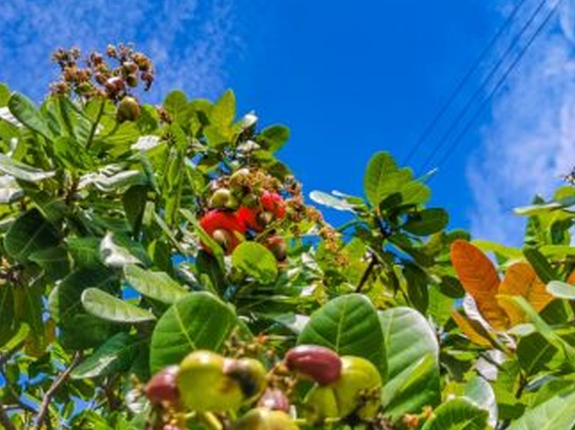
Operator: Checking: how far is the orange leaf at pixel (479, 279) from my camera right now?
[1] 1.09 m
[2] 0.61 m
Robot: [1]
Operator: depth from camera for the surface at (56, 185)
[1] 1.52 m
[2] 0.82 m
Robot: [1]
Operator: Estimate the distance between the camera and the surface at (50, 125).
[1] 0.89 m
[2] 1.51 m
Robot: [2]
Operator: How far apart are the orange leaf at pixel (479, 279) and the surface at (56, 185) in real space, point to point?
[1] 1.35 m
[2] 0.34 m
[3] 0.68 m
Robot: [3]
